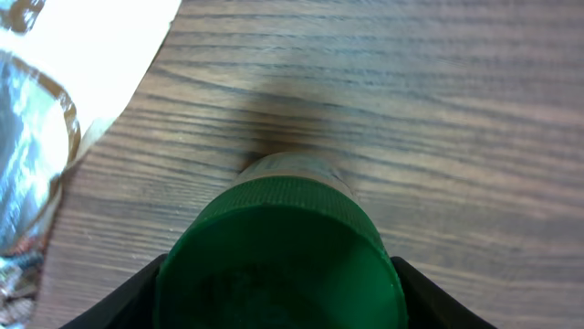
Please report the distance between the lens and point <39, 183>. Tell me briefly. Roughly 5.6 inches.
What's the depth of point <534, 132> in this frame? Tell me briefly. Close to 5.7 inches.
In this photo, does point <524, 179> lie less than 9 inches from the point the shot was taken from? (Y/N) Y.
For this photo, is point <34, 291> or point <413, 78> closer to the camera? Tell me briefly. Looks like point <413, 78>.
